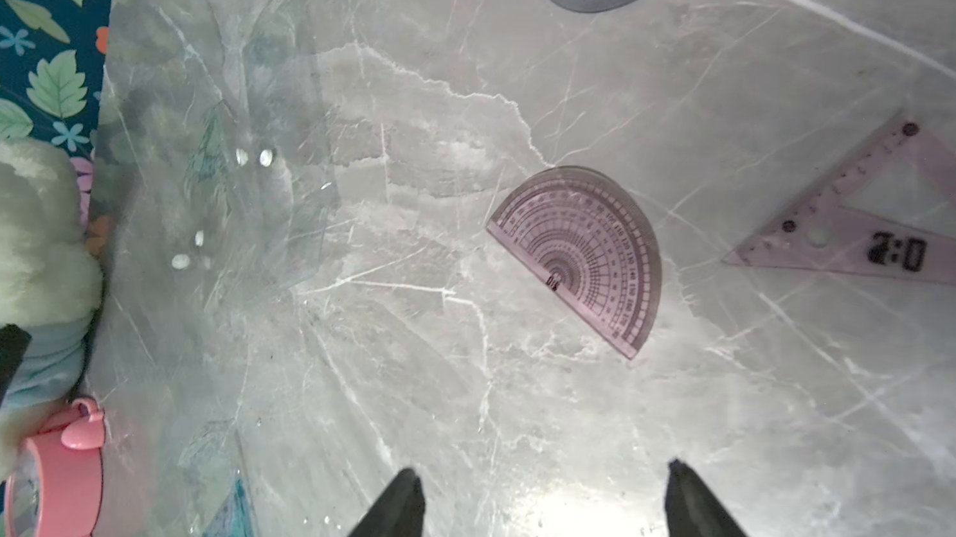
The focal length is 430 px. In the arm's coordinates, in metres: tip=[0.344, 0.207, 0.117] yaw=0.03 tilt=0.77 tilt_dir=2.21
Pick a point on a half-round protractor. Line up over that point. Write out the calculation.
Half-round protractor: at (570, 221)
Going straight down, the gripper lands at: (654, 404)
Offset right in the image ≈ -0.037 m
Offset up in the image ≈ 0.078 m
Image right, in the arm's axes = (cos(yaw), sin(yaw)) = (cos(0.03), sin(0.03)) = (1.000, 0.030)
Image up, in the arm's axes = (-sin(yaw), cos(yaw)) = (-0.030, 1.000)
Move = offset right × image right + offset up × image up = -0.037 × (1.000, 0.030) + 0.078 × (-0.030, 1.000) = (-0.039, 0.077) m
New position = tip + move = (0.344, 0.207) + (-0.039, 0.077) = (0.305, 0.284) m
Distance to move = √((-0.039)² + 0.077²) = 0.086 m
Lined up already (within 0.02 m)? 0.086 ≥ 0.02, so no
